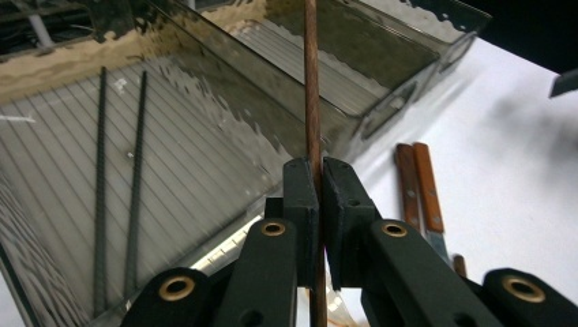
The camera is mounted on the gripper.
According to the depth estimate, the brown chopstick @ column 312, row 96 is 0.123 meters from the camera.
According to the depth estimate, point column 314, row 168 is 0.106 meters from the camera.
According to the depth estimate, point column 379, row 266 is 0.065 meters from the camera.
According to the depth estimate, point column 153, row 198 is 0.219 meters from the camera.
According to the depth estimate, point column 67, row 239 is 0.192 meters from the camera.
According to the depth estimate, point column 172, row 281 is 0.058 meters from the camera.
